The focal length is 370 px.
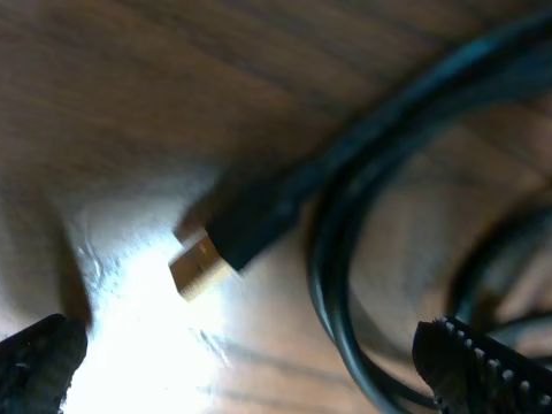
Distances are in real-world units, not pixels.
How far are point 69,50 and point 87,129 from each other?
1.6 cm

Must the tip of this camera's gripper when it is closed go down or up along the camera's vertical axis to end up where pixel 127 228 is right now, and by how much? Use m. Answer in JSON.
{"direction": "up", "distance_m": 0.029}

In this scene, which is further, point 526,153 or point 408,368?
point 408,368

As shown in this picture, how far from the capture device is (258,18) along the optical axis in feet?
0.250

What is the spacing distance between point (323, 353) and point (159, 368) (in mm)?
50

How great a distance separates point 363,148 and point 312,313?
5.1 cm

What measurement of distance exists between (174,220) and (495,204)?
0.087m

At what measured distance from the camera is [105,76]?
0.245 ft

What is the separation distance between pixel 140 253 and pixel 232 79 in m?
0.048

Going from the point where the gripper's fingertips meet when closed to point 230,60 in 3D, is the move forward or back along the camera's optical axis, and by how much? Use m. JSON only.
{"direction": "back", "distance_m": 0.017}

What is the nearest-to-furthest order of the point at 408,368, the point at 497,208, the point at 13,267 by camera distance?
the point at 13,267
the point at 497,208
the point at 408,368

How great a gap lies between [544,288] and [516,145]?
54 millimetres

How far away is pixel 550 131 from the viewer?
10.0 cm

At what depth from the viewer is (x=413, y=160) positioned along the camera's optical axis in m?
0.096

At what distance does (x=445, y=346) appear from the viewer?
87 millimetres

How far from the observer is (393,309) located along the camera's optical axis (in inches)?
4.57

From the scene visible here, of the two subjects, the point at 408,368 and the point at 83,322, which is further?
the point at 408,368

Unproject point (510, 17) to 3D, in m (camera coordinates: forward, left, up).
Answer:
(0.086, -0.052, 0.042)

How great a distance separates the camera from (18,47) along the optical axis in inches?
2.74

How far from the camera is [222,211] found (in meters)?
0.091

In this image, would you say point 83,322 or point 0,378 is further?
point 83,322

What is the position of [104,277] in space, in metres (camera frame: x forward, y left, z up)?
(0.093, 0.044, -0.018)

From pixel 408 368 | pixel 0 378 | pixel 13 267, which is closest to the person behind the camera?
pixel 0 378

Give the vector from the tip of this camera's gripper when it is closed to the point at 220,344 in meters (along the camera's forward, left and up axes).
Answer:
(0.014, 0.010, -0.007)

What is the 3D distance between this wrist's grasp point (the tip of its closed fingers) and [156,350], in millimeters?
30

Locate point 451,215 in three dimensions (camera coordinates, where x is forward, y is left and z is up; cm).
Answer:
(10.6, -4.8, -0.2)

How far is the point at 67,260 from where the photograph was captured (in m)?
0.089
